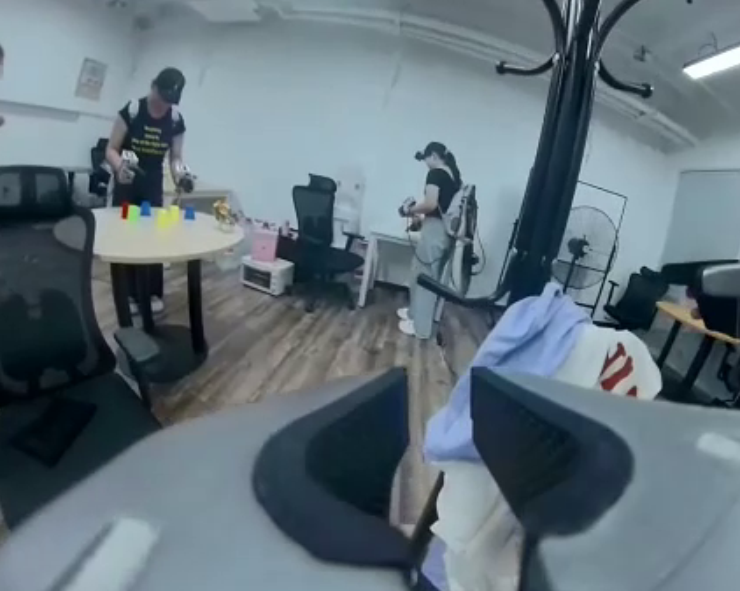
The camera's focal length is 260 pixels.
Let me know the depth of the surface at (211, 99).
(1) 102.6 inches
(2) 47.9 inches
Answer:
1
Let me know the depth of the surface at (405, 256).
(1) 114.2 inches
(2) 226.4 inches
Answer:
1
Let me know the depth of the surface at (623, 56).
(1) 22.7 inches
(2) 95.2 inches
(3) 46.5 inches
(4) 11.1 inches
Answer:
3
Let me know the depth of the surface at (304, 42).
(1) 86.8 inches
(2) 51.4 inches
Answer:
1
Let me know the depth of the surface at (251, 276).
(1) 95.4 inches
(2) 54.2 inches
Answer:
1
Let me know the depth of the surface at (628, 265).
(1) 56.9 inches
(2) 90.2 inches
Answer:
2
